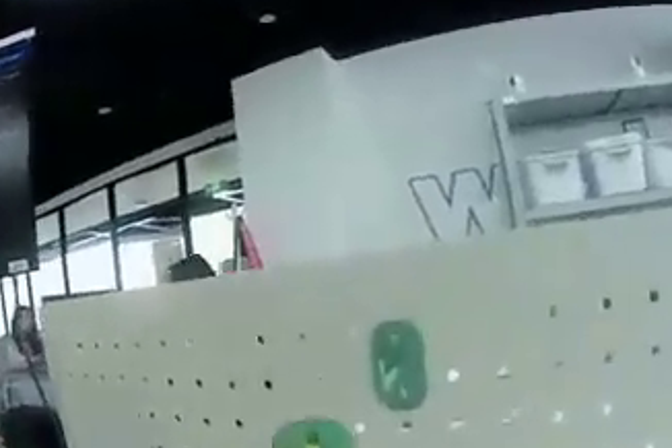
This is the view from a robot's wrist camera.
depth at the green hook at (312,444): 4.8 inches
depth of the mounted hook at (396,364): 8.2 inches
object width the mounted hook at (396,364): 1.1 inches
